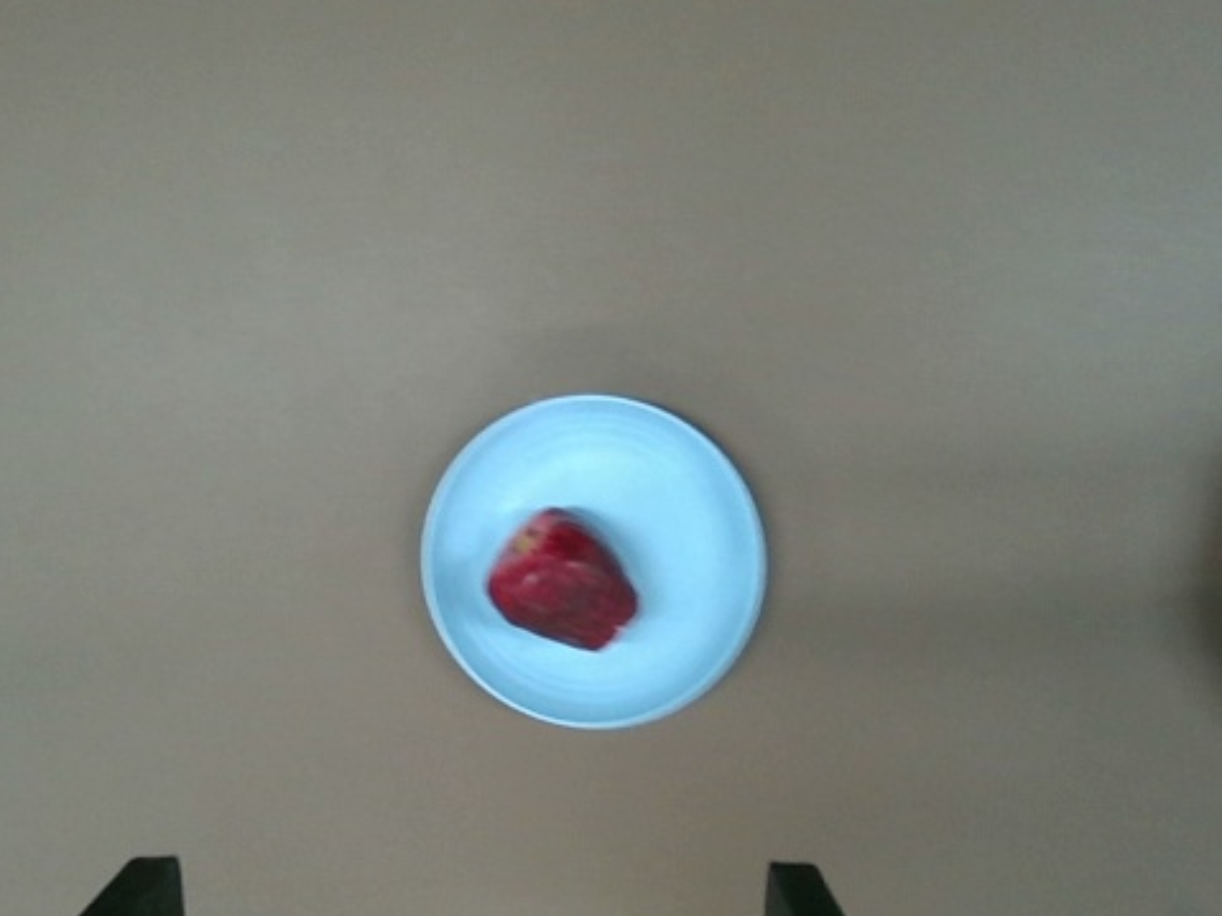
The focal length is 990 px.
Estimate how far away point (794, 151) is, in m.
0.557
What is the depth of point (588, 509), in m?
0.592
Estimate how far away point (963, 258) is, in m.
0.556
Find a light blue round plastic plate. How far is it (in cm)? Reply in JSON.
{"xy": [616, 460], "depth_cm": 58.5}
